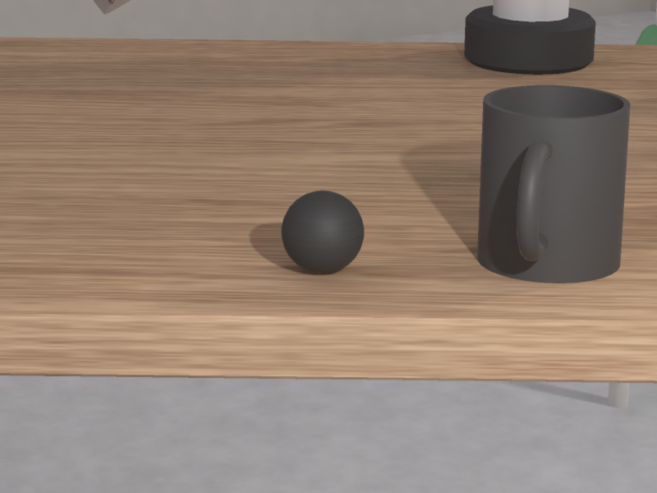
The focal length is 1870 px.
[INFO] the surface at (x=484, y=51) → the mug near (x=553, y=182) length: 47.4 cm
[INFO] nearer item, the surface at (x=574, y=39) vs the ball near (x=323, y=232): the ball near (x=323, y=232)
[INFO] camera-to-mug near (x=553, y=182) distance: 87.7 cm
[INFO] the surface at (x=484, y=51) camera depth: 133.8 cm
